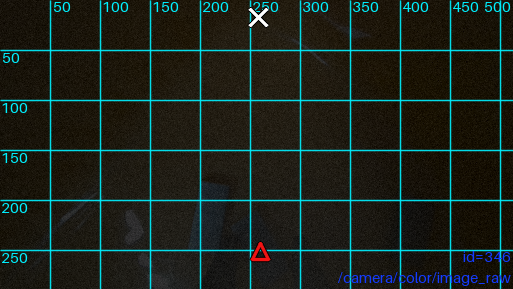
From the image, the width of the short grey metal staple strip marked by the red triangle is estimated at 13 mm.
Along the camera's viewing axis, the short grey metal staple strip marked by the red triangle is 96 mm out.
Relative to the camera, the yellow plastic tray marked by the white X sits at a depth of 104 mm.
